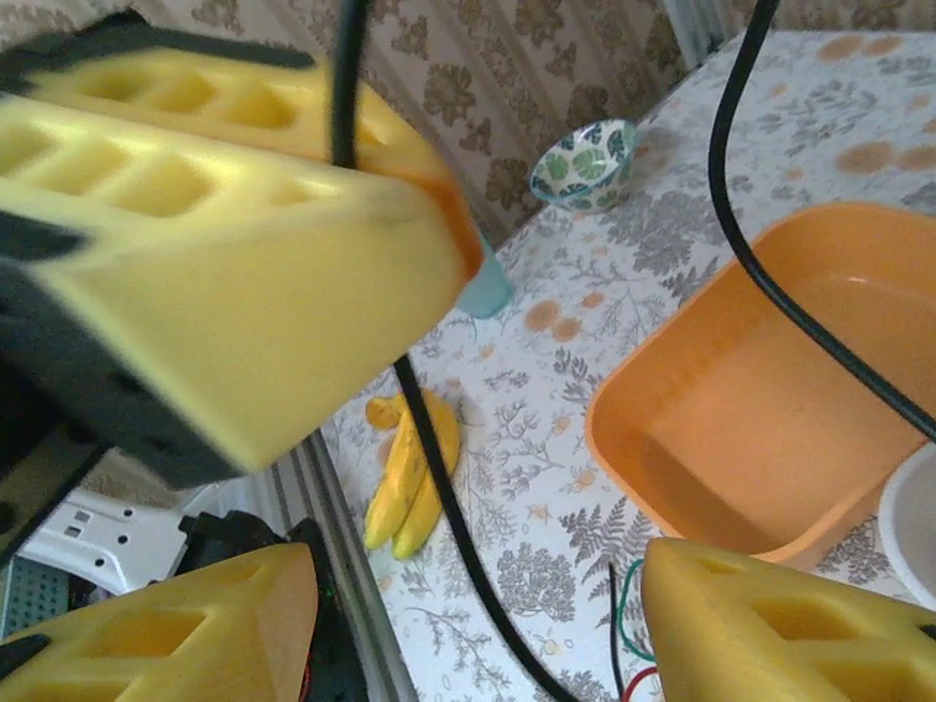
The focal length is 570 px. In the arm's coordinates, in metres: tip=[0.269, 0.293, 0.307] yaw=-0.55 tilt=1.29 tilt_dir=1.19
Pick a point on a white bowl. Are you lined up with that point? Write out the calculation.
White bowl: at (908, 500)
Going straight down, the gripper lands at: (479, 568)
Offset right in the picture: about 0.098 m
Offset up in the picture: about 0.098 m
Picture right, in the arm's axes = (cos(yaw), sin(yaw)) = (cos(-0.55), sin(-0.55)) = (0.853, -0.523)
Picture up, in the arm's axes = (-sin(yaw), cos(yaw)) = (0.523, 0.853)
Move = offset right * picture right + offset up * picture up = 0.098 * (0.853, -0.523) + 0.098 * (0.523, 0.853) = (0.135, 0.032) m
New position = tip + move = (0.269, 0.293) + (0.135, 0.032) = (0.404, 0.325) m
Distance to move = sqrt(0.135^2 + 0.032^2) = 0.139 m
Lined up (within 0.02 m)? 0.139 >= 0.02, so no
